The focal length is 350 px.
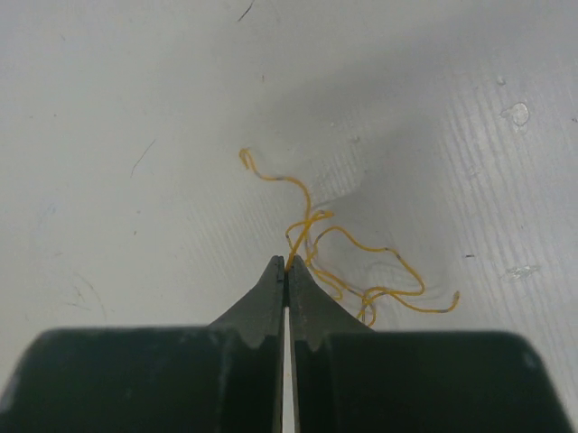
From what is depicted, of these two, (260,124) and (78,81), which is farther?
(78,81)

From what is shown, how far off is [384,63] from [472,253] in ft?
0.34

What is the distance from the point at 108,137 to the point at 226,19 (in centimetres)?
11.1

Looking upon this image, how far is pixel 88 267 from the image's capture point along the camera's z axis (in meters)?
0.27

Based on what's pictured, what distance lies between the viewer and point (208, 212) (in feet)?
0.73

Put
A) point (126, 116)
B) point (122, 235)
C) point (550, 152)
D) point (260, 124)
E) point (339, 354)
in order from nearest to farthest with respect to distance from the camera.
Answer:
point (339, 354) → point (550, 152) → point (260, 124) → point (126, 116) → point (122, 235)

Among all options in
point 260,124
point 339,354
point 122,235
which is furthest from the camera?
point 122,235

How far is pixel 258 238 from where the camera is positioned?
0.21 meters

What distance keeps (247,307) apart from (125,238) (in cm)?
19.1

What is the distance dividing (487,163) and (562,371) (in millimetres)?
112

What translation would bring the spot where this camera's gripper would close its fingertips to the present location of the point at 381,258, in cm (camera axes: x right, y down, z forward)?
(5.1, 0.3, 4.3)

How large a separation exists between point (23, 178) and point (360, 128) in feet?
0.85

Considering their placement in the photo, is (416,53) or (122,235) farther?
(122,235)

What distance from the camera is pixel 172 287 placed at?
0.806 feet

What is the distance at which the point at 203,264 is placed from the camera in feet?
0.76

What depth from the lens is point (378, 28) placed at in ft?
0.55

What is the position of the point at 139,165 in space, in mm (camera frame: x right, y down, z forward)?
(-99, -37, 231)

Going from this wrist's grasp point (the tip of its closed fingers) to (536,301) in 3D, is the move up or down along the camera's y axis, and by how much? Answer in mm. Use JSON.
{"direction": "down", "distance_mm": 22}

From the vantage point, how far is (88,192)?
25.1 centimetres

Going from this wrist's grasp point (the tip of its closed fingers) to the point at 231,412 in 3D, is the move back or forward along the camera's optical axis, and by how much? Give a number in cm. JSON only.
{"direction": "back", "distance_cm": 11.2}

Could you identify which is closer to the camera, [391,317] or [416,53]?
[416,53]

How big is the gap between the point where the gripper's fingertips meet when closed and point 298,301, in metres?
0.05

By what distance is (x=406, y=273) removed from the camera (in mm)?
190

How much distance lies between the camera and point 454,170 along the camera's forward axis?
171 millimetres

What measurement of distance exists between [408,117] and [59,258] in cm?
27.6

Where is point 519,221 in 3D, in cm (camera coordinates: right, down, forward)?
(11.0, 0.0, 16.7)

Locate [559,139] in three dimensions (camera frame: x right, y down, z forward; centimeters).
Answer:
(12.0, -3.6, 15.5)
